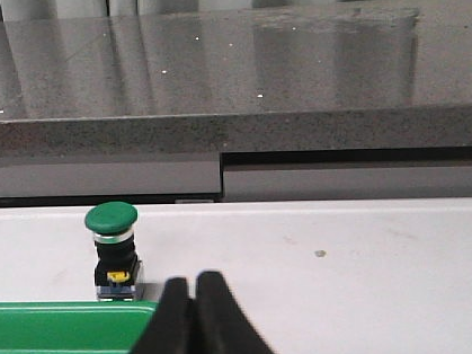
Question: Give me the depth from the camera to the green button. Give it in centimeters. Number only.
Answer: 40

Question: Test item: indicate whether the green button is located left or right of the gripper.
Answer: left

